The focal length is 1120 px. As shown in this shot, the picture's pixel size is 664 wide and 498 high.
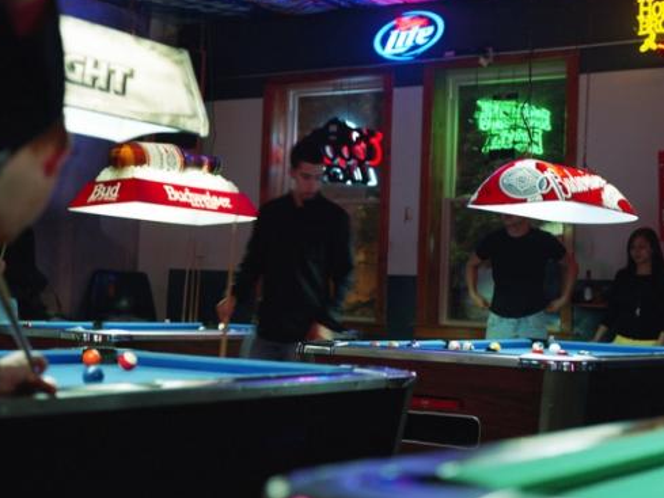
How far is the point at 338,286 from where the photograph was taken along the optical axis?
209 inches

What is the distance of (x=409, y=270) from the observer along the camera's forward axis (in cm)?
885

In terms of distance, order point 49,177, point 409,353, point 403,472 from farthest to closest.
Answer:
point 409,353 > point 49,177 > point 403,472

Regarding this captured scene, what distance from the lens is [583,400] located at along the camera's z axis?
13.8 feet

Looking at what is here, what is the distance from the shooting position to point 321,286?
5269 millimetres

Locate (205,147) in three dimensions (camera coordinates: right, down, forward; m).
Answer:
(-1.11, -0.90, 9.90)

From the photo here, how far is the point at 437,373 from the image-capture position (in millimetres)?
4417

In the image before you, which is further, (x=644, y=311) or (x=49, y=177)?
(x=644, y=311)

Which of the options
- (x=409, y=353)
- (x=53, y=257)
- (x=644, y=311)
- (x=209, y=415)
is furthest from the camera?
(x=53, y=257)

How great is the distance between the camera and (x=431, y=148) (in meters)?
8.80

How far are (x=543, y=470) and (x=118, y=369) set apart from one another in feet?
7.87

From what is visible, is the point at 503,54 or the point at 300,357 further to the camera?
the point at 503,54

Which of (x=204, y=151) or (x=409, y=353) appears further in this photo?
(x=204, y=151)

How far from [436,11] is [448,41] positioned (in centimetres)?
29

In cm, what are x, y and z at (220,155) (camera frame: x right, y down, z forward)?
(-98, -82, 988)

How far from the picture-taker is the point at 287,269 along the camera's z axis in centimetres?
523

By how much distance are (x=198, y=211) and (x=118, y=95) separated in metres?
1.04

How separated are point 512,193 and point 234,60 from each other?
18.0ft

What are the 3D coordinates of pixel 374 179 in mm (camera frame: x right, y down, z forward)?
(340, -559, 9039)

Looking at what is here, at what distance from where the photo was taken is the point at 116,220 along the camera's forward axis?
392 inches

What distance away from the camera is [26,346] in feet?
7.49

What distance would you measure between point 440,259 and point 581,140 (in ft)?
4.71

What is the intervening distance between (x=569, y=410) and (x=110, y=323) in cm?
320
